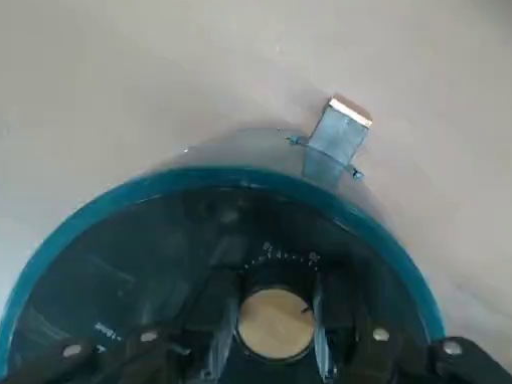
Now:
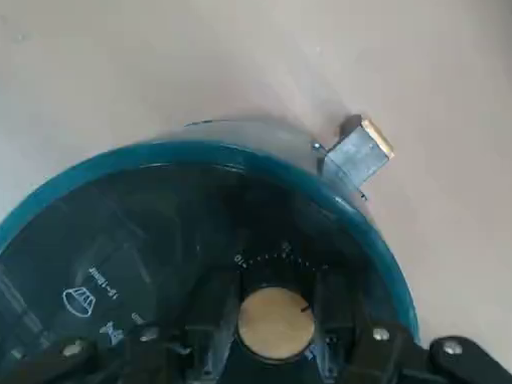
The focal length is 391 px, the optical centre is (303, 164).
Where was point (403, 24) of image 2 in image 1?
out of view
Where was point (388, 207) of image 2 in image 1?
[396, 174]
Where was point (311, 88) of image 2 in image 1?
[283, 86]
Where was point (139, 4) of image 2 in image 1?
[98, 63]
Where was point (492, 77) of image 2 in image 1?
[455, 14]
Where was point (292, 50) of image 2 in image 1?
[252, 56]
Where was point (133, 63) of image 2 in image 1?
[111, 119]
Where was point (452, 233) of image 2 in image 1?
[467, 179]
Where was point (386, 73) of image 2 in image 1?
[350, 46]
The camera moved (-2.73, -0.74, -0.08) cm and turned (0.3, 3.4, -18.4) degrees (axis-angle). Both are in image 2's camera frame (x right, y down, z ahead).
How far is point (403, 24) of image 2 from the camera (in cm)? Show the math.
In image 1: out of view, so can't triangulate
Estimated depth ≈ 41.3 cm
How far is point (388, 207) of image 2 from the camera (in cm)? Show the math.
In image 1: (396, 174)
Lens distortion: small
Without the rotation = (396, 174) rotated by (-0.3, -3.4, 18.4) degrees = (364, 201)
Disparity in x = 364 - 388 = -24 px
Pixels from centre = 364 - 303 = 61 px
Depth = (focal length × move right - pixels from centre × move ahead) / disparity = (391 × (-2.73) - 61 × (-0.08)) / (-24) = (-1067.43 - (-4.88)) / (-24) = -1062.55 / (-24) = 44.3 cm
